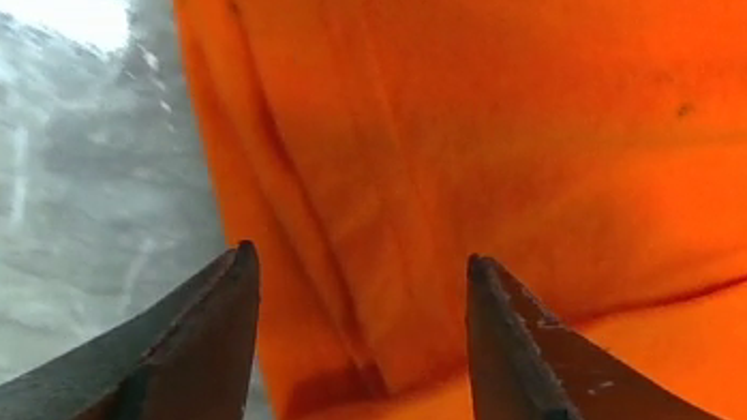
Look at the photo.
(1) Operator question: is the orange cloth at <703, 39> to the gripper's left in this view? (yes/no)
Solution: No
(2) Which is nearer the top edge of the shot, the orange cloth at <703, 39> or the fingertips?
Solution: The orange cloth at <703, 39> is closer to the top edge than the fingertips.
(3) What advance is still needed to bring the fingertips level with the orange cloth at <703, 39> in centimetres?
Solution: The orange cloth at <703, 39> is 4.0 centimetres ahead.
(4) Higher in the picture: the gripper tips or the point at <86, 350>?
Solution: The gripper tips are higher in the picture.
